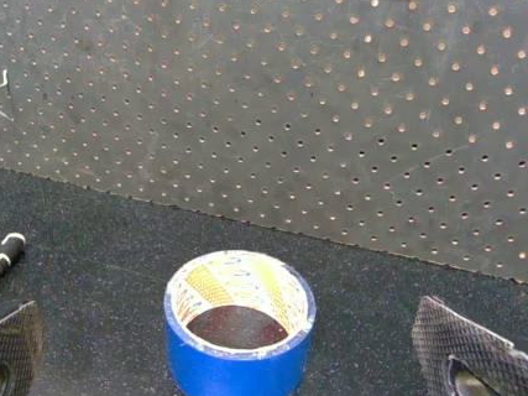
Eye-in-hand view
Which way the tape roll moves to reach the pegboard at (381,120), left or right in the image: right.
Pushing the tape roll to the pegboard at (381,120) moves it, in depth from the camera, farther
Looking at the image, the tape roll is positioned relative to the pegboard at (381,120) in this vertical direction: down.
